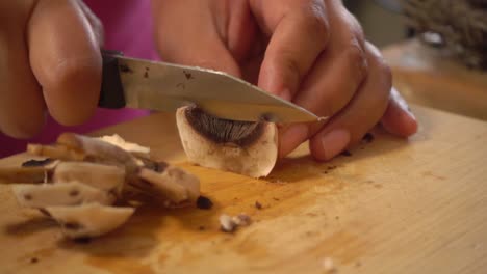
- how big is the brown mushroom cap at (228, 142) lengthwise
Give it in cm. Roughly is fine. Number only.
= 4
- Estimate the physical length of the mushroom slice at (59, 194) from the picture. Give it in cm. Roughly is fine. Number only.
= 4
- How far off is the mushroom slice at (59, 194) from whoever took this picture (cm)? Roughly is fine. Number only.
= 36
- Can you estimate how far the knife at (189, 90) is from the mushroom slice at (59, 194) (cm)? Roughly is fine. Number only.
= 8
